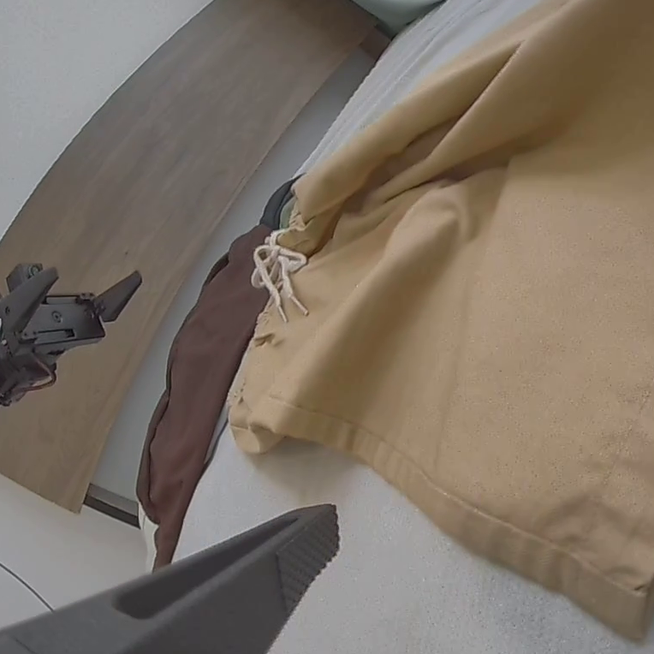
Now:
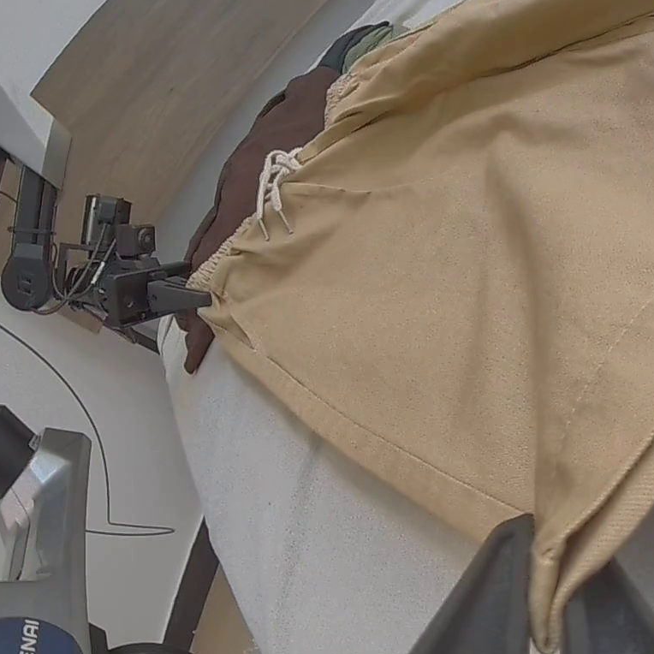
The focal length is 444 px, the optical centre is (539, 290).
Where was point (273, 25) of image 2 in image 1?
[223, 174]
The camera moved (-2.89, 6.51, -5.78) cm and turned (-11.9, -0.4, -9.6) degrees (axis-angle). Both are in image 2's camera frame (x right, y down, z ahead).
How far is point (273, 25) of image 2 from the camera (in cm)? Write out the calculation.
Same point in image 1: (223, 174)
Lens distortion: too large to triangulate
Depth by eye ≈ 85.4 cm
